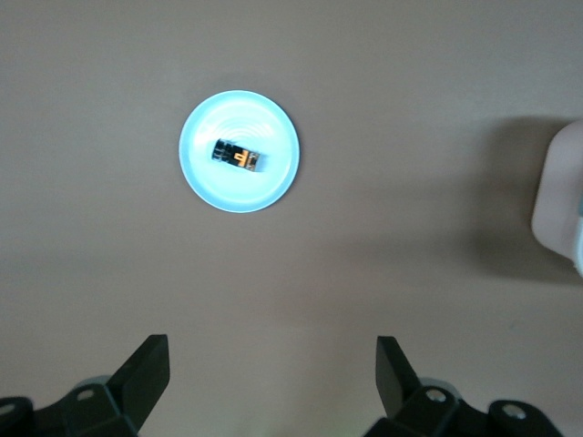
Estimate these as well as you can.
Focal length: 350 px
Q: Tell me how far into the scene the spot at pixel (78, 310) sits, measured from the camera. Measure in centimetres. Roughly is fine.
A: around 63 centimeters
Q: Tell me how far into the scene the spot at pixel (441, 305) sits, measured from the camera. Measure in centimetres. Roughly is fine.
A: around 59 centimeters
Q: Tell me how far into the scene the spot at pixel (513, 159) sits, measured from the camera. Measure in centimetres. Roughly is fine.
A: around 54 centimeters
